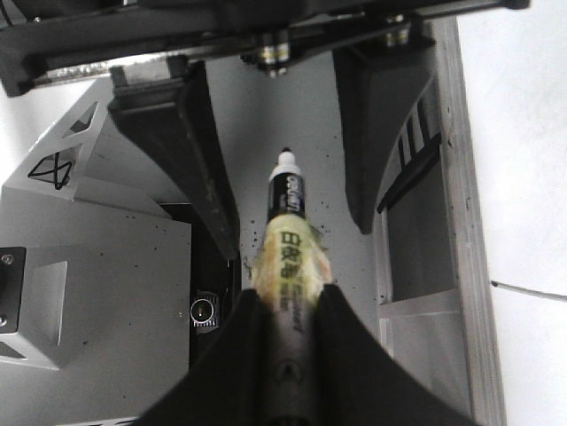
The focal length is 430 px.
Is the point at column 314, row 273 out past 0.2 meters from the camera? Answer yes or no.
no

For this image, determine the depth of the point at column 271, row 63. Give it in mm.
120 millimeters

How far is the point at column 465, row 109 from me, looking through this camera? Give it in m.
0.31 meters

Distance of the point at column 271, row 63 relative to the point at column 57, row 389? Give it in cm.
56 centimeters

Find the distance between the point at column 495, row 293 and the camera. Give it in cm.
27 centimeters

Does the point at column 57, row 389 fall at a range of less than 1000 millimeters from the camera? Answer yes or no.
yes

